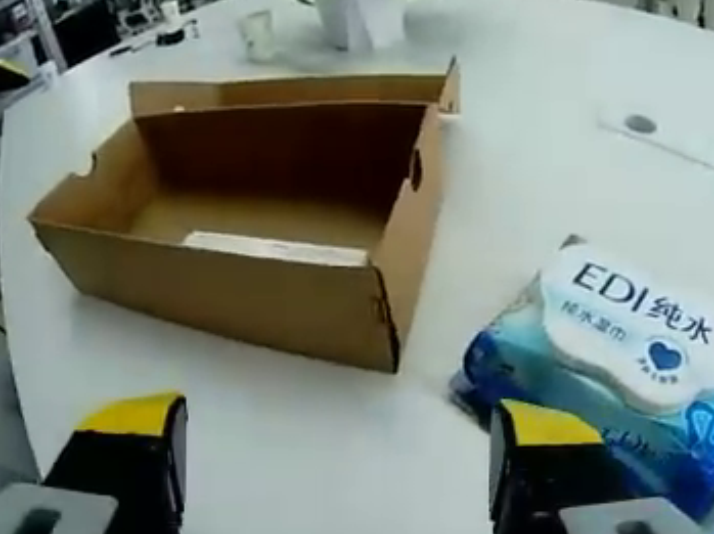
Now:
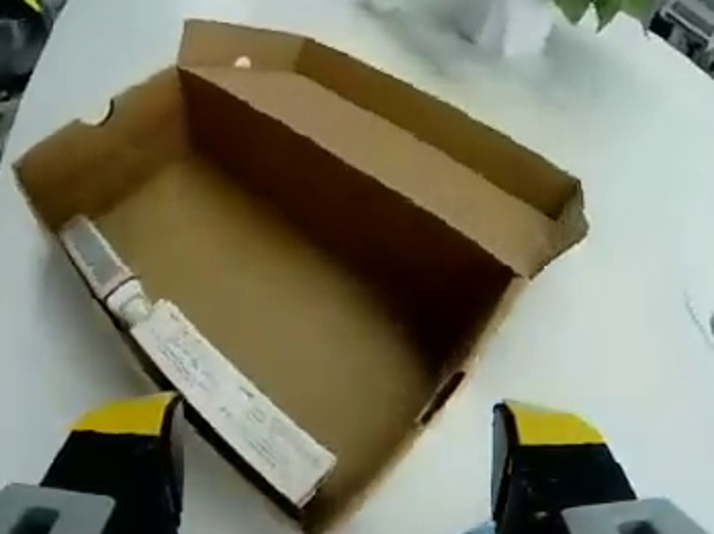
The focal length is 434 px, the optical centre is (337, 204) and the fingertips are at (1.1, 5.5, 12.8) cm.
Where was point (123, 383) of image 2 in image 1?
[158, 349]
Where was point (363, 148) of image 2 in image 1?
[292, 103]
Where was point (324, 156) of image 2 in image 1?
[267, 113]
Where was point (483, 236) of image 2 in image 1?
[394, 103]
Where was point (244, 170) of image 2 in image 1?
[211, 174]
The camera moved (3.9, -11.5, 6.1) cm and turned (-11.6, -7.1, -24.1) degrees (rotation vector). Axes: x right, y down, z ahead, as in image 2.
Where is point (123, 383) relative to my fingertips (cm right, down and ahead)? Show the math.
In image 1: (158, 349)
Lens distortion: too large to triangulate
Depth by eye ≈ 23.1 cm
Right of the camera ≈ -13.3 cm
Down from the camera ≈ 11.2 cm
Offset = (right, down, depth) − fingertips = (-13.3, 11.2, 23.1) − (1.1, 5.5, 12.8) = (-14.4, 5.7, 10.3) cm
Is that point where the fingertips would close? no
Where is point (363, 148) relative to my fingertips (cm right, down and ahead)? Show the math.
In image 1: (292, 103)
Lens distortion: small
With the camera's turn undone = (292, 103) rotated by (11.6, 7.1, 24.1) degrees = (411, 8)
Disparity in y = 8 − 148 = -140 px
Pixels from centre = 8 − 204 = -196 px
Depth = (focal length × move down − pixels from centre × move ahead) / disparity = (434 × (-11.5) − (-196) × 6.1) / (-140) = (-4991 − (-1195.6)) / (-140) = -3795.4 / (-140) = 27.1 cm
Right of the camera = (x − centre x) × depth / focal length = (363 − 337) × 27.1 / 434 = 1.6 cm
Down from the camera = (y − centre y) × depth / focal length = (148 − 204) × 27.1 / 434 = -3.5 cm
Offset = (right, down, depth) − fingertips = (1.6, -3.5, 27.1) − (1.1, 5.5, 12.8) = (0.5, -9.0, 14.3) cm
Is that point where the fingertips would close? no
